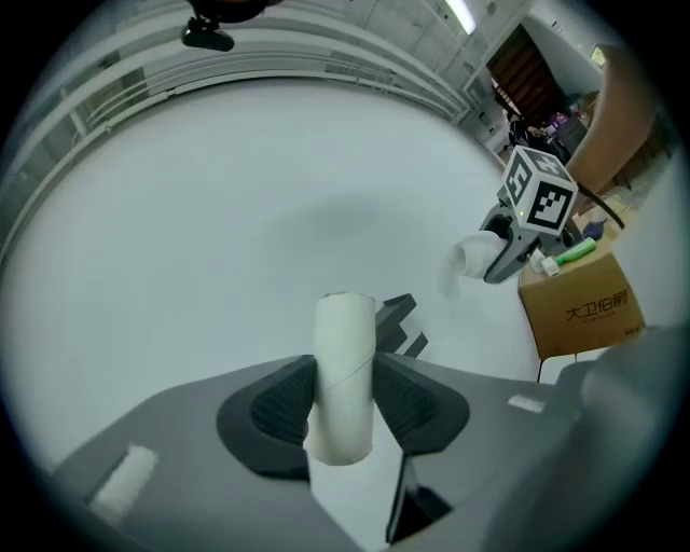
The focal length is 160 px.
am i right that point (293, 218) is further from camera than point (327, 391)
Yes or no? -> yes
By what amount is point (344, 286) deeper than point (349, 341)? Measure in centimetres. No need to be exact. -> 21
From this vantage point, how far off is point (477, 157)? Measure in centimetres. No need to be exact. -> 125
Camera distance of point (460, 312)? Measure in centimetres. No need to be exact. -> 40
Is the separation between point (339, 127) and the camera under 90 cm? Yes or no? -> yes
Not the pixel distance, the real one: how far is point (293, 218) from point (327, 391)? Measure in centimetres. No need to be exact. -> 31
